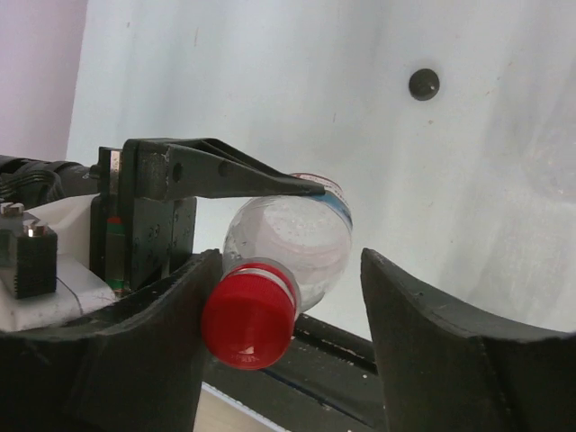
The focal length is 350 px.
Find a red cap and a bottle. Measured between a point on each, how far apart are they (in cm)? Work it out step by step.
Red cap: pixel (248, 314), depth ~ 10.6 cm
Bottle: pixel (286, 243), depth ~ 17.3 cm
Difference in the image plane ~ 2.0 cm
Depth difference = 17.3 - 10.6 = 6.7 cm
Total distance = sqrt(difference in the image plane**2 + depth difference**2) = sqrt(2.0**2 + 6.7**2) = 7.0 cm
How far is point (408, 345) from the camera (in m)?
0.09
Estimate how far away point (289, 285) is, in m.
0.12
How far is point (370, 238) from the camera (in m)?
0.39
